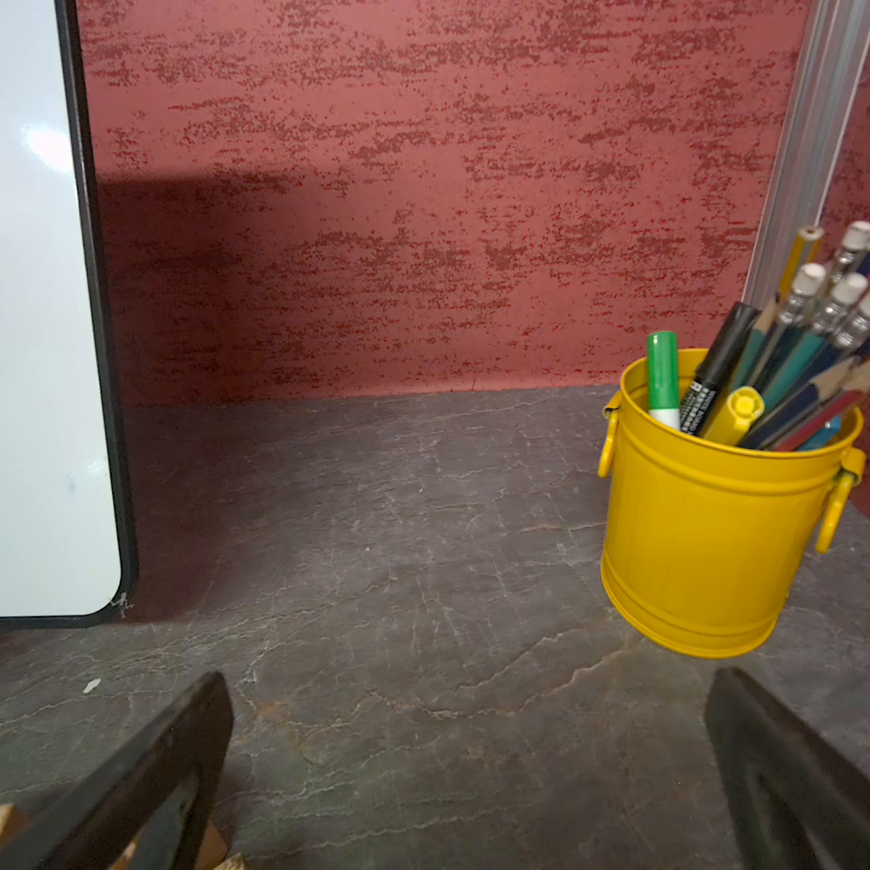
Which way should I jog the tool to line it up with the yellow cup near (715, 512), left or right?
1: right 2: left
1

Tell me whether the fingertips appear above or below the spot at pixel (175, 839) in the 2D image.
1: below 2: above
2

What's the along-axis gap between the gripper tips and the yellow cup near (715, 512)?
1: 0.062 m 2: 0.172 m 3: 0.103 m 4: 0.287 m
3

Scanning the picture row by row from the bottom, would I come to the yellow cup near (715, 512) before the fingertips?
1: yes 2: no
2

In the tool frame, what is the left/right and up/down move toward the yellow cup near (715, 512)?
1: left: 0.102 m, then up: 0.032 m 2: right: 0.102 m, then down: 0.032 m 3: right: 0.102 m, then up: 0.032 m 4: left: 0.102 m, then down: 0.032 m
2

